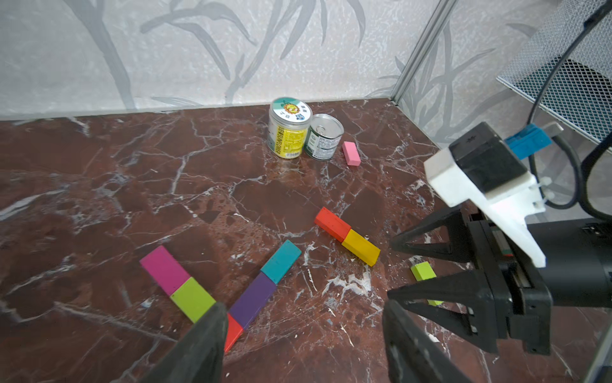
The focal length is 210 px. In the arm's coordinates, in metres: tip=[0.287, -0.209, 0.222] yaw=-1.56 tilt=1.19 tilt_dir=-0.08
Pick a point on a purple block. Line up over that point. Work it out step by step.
Purple block: pixel (251, 301)
Where the gripper would land: (261, 359)
Error right in the picture: about -0.020 m
Error up in the picture: about 0.054 m
Picture right, in the arm's axes = (cos(yaw), sin(yaw)) = (cos(-1.56), sin(-1.56)) = (0.011, -1.000)
Picture up, in the arm's axes = (-sin(yaw), cos(yaw)) = (1.000, 0.011)
Move = error right * picture right + error up * picture up = -0.020 * (0.011, -1.000) + 0.054 * (1.000, 0.011) = (0.054, 0.021) m
New position = tip + move = (0.287, -0.209) + (0.054, 0.021) = (0.341, -0.188) m
Distance to move = sqrt(0.054^2 + 0.021^2) = 0.058 m
Lined up to begin with (within 0.02 m)? 0.058 >= 0.02, so no
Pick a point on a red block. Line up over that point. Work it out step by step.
Red block: pixel (330, 222)
Where the gripper would land: (261, 359)
Error right in the picture: about 0.093 m
Error up in the picture: about 0.180 m
Picture right, in the arm's axes = (cos(yaw), sin(yaw)) = (cos(-1.56), sin(-1.56)) = (0.011, -1.000)
Picture up, in the arm's axes = (-sin(yaw), cos(yaw)) = (1.000, 0.011)
Move = error right * picture right + error up * picture up = 0.093 * (0.011, -1.000) + 0.180 * (1.000, 0.011) = (0.181, -0.091) m
New position = tip + move = (0.287, -0.209) + (0.181, -0.091) = (0.468, -0.300) m
Distance to move = sqrt(0.181^2 + (-0.091)^2) = 0.203 m
Lined up to begin with (within 0.02 m)? 0.203 >= 0.02, so no
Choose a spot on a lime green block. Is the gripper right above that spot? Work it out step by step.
Lime green block: pixel (194, 301)
Where the gripper would land: (261, 359)
Error right in the picture: about -0.087 m
Error up in the picture: about 0.050 m
Picture right, in the arm's axes = (cos(yaw), sin(yaw)) = (cos(-1.56), sin(-1.56)) = (0.011, -1.000)
Picture up, in the arm's axes = (-sin(yaw), cos(yaw)) = (1.000, 0.011)
Move = error right * picture right + error up * picture up = -0.087 * (0.011, -1.000) + 0.050 * (1.000, 0.011) = (0.049, 0.088) m
New position = tip + move = (0.287, -0.209) + (0.049, 0.088) = (0.336, -0.121) m
Distance to move = sqrt(0.049^2 + 0.088^2) = 0.101 m
Lined up (within 0.02 m)? 0.101 >= 0.02, so no
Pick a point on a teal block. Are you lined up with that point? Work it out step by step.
Teal block: pixel (277, 266)
Where the gripper would land: (261, 359)
Error right in the picture: about 0.008 m
Error up in the picture: about 0.099 m
Picture right, in the arm's axes = (cos(yaw), sin(yaw)) = (cos(-1.56), sin(-1.56)) = (0.011, -1.000)
Picture up, in the arm's axes = (-sin(yaw), cos(yaw)) = (1.000, 0.011)
Move = error right * picture right + error up * picture up = 0.008 * (0.011, -1.000) + 0.099 * (1.000, 0.011) = (0.099, -0.007) m
New position = tip + move = (0.287, -0.209) + (0.099, -0.007) = (0.386, -0.216) m
Distance to move = sqrt(0.099^2 + (-0.007)^2) = 0.099 m
Lined up (within 0.02 m)? 0.099 >= 0.02, so no
